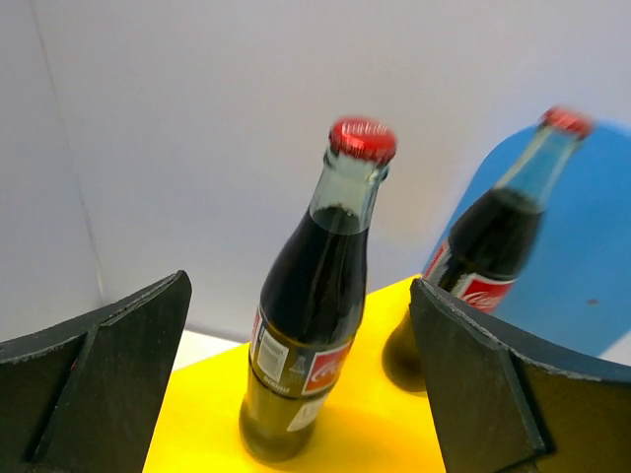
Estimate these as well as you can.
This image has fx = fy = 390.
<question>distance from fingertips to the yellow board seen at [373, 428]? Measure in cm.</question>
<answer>Approx. 26.7 cm</answer>
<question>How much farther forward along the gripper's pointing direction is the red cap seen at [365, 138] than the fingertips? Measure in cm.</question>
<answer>Approx. 4.4 cm</answer>
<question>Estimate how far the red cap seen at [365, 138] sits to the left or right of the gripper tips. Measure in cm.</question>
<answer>Right by 2.5 cm</answer>
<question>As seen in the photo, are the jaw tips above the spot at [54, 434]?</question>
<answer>Yes</answer>
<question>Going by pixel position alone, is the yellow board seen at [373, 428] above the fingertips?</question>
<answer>No</answer>
